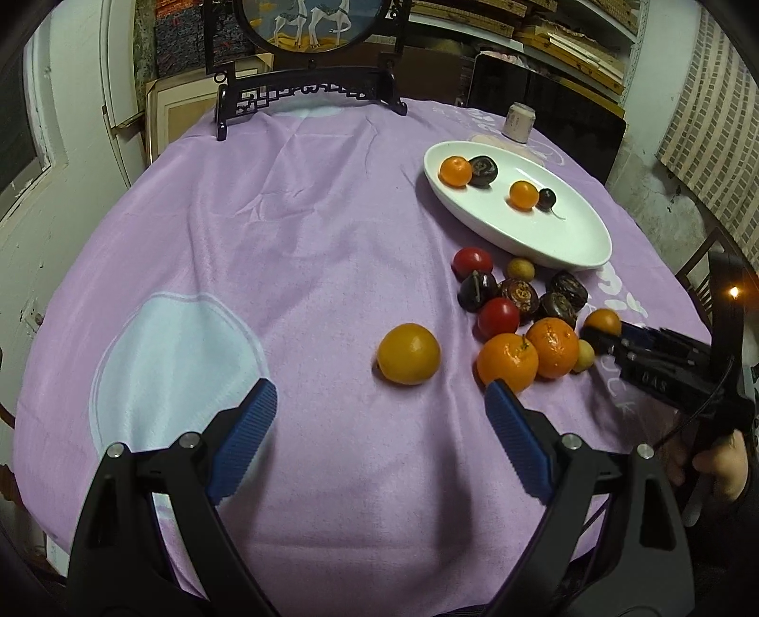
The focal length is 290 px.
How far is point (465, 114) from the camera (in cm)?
61.5
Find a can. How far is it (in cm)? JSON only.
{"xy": [520, 121], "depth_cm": 50.5}
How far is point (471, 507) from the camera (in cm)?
12.3
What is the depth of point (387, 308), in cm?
20.5
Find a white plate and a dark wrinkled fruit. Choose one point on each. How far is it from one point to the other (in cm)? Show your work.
White plate: pixel (578, 243), depth ~ 29.7 cm
Dark wrinkled fruit: pixel (478, 290), depth ~ 20.3 cm
Difference in the image plane ~ 18.7 cm
Depth difference = 29.7 - 20.3 = 9.4 cm
Distance = sqrt(difference in the image plane**2 + depth difference**2) = sqrt(18.7**2 + 9.4**2) = 20.9 cm
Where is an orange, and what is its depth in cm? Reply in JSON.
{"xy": [557, 343], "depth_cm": 17.0}
